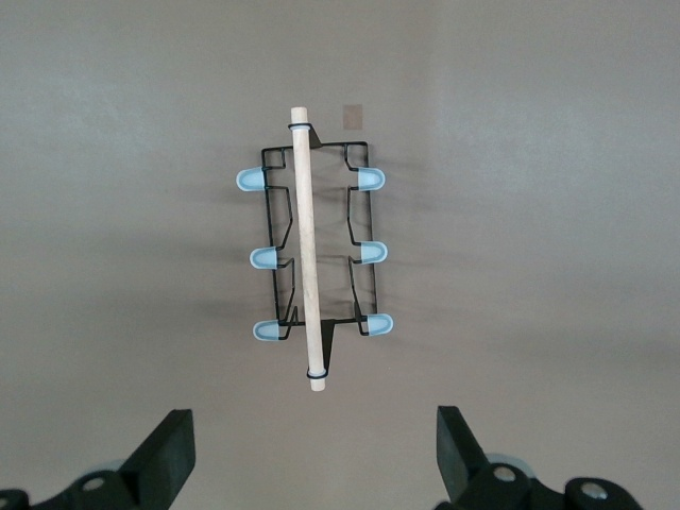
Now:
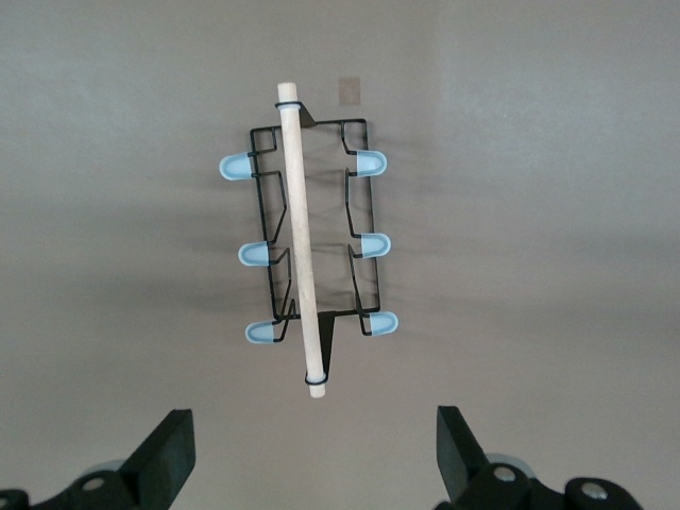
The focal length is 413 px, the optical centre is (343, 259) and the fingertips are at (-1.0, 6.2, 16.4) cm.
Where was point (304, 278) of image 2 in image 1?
[309, 279]
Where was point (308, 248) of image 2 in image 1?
[313, 252]
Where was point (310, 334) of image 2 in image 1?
[313, 331]
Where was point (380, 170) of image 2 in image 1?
[379, 185]
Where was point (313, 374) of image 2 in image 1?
[315, 369]
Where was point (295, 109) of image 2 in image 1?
[306, 130]
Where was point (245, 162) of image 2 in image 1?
[260, 175]
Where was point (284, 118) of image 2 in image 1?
[295, 137]
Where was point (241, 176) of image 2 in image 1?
[255, 188]
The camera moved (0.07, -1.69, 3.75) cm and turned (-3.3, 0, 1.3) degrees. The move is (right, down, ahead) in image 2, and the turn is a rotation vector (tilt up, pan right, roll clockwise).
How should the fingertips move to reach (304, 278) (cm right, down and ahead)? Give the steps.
In image 1: (309, 279)
Lens distortion: small
Without the rotation = (309, 279) rotated by (3.3, 0, -1.3) degrees = (309, 256)
Shift in y = 256 - 278 = -22 px
Pixels from centre = 256 - 259 = -3 px
Depth = (focal length · move down - pixels from centre · move ahead) / shift = (413 · (-1.69) - (-3) · 3.75) / (-22) = (-697.97 - (-11.25)) / (-22) = -686.72 / (-22) = 31.2 cm
Right of the camera = (x - centre x) · depth / focal length = (304 - 343) · 31.2 / 413 = -2.9 cm
Down from the camera = (y - centre y) · depth / focal length = (278 - 259) · 31.2 / 413 = 1.4 cm
Offset = (right, down, depth) - fingertips = (-2.9, 1.4, 31.2) - (-1.0, 6.2, 16.4) = (-1.9, -4.8, 14.8) cm
Between the fingers? no
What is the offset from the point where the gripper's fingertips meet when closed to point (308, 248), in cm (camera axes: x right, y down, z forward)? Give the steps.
In image 1: (313, 252)
Lens distortion: small
Without the rotation = (313, 252) rotated by (3.3, 0, -1.3) degrees = (313, 229)
Shift in y = 229 - 248 = -19 px
Pixels from centre = 229 - 259 = -30 px
Depth = (focal length · move down - pixels from centre · move ahead) / shift = (413 · (-1.69) - (-30) · 3.75) / (-19) = (-697.97 - (-112.5)) / (-19) = -585.47 / (-19) = 30.8 cm
Right of the camera = (x - centre x) · depth / focal length = (308 - 343) · 30.8 / 413 = -2.6 cm
Down from the camera = (y - centre y) · depth / focal length = (248 - 259) · 30.8 / 413 = -0.8 cm
Offset = (right, down, depth) - fingertips = (-2.6, -0.8, 30.8) - (-1.0, 6.2, 16.4) = (-1.6, -7.0, 14.4) cm
Between the fingers? no
